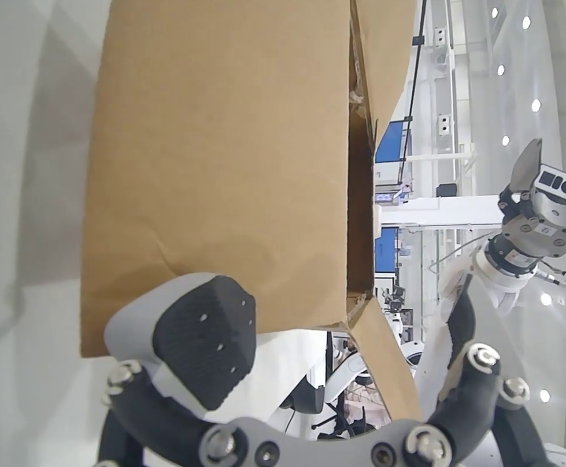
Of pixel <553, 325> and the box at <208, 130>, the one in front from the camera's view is the box at <208, 130>.
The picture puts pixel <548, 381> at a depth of 4.1 m.
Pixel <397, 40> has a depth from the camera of 0.3 m.
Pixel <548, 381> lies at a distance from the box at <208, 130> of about 6.9 m.
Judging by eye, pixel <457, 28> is 5.5 m from the camera.
